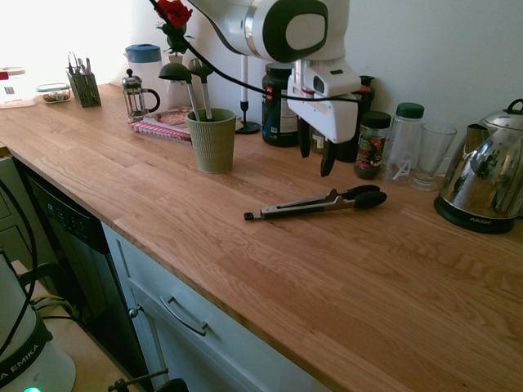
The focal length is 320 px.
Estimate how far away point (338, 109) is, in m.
0.51
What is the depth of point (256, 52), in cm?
48.7
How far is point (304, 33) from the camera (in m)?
0.45
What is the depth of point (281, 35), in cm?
43.5
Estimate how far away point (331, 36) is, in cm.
49.6
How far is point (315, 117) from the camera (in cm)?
57.8
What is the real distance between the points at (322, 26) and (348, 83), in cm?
9.3
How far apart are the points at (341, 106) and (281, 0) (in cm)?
17.6
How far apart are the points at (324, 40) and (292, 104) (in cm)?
19.2
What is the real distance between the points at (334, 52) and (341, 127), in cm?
11.9
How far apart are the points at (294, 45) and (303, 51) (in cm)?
1.9
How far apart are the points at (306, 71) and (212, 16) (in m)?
0.17
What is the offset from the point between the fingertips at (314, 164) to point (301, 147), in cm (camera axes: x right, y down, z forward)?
-2.6, -3.8, 1.5
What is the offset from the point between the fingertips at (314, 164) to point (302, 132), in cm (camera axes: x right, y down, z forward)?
-2.5, -6.6, -0.4
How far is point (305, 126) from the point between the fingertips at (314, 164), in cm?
8.2
